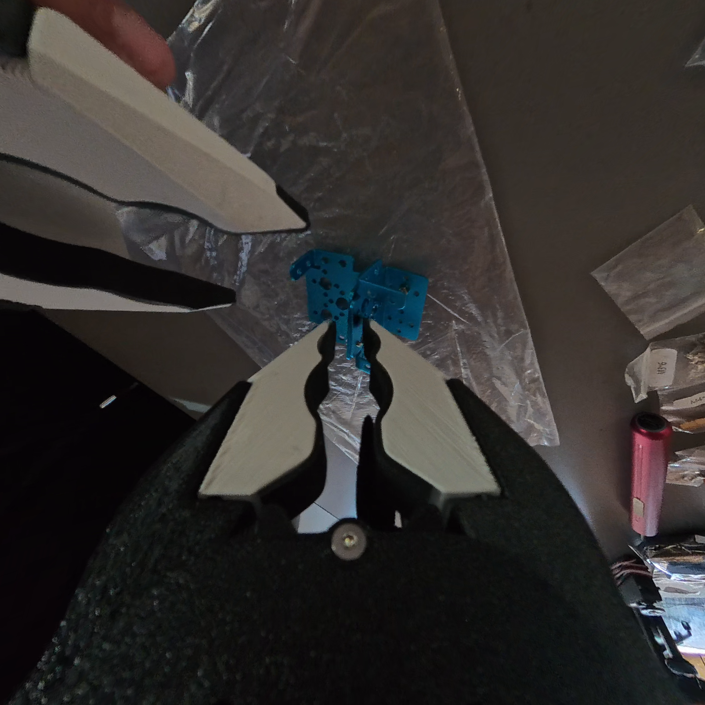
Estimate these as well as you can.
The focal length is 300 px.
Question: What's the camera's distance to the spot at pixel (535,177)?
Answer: 5.0 in

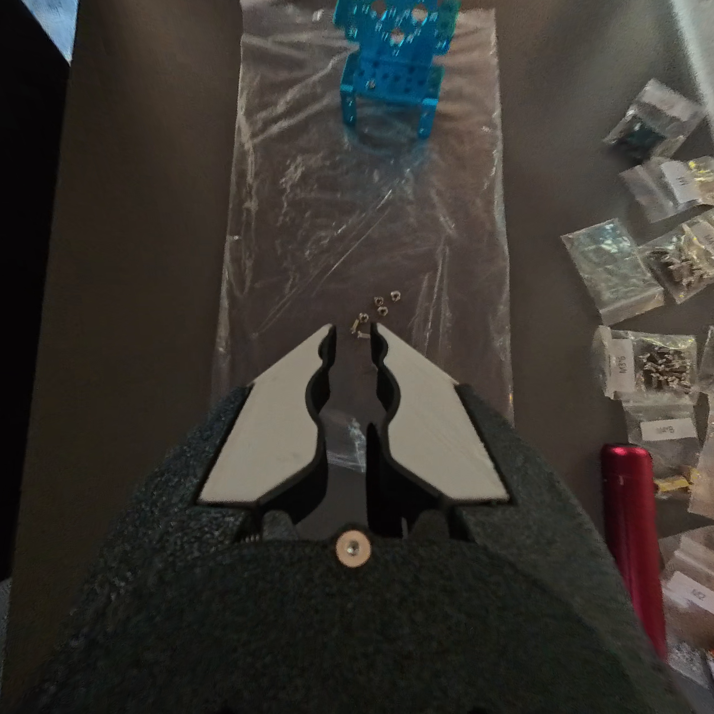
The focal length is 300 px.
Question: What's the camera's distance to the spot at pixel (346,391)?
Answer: 6.9 in

